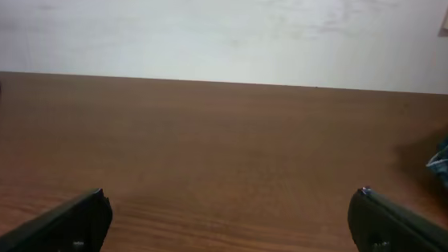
Relative to the hand, does the grey-blue cloth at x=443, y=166 fall on the left or right? Tell me briefly. -> That's right.
Forward gap along the gripper's axis between gripper tips and the grey-blue cloth? Tell me briefly. -> 17.8cm forward.
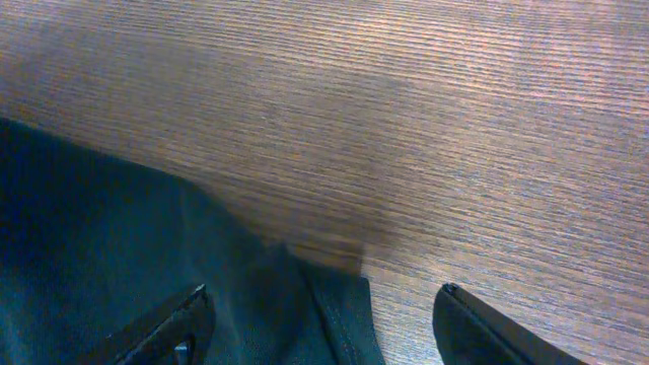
Relative to the hand, does the dark fabric at x=116, y=234 fall on the left or right? Tell me briefly. -> That's left.
Forward gap along the gripper's axis between gripper tips and the dark fabric at x=116, y=234? Tell me briefly. -> 6.3cm forward.
